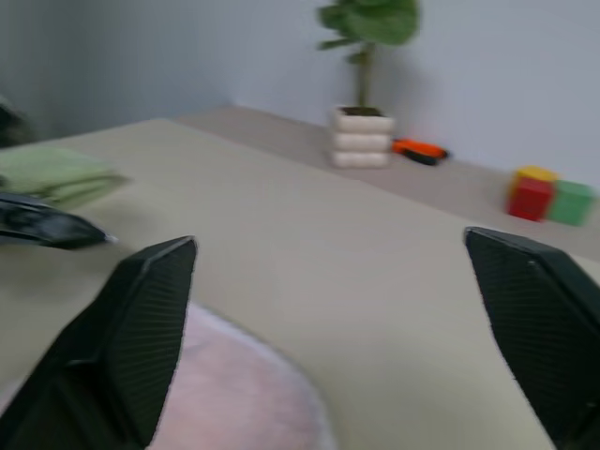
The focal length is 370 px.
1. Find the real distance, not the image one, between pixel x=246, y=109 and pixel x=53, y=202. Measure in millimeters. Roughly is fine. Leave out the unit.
526
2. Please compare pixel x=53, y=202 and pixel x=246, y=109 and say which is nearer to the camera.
pixel x=53, y=202
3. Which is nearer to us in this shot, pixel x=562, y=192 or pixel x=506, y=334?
pixel x=506, y=334
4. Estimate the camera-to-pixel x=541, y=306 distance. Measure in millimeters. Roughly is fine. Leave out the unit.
69
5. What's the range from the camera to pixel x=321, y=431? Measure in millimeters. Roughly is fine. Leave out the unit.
201
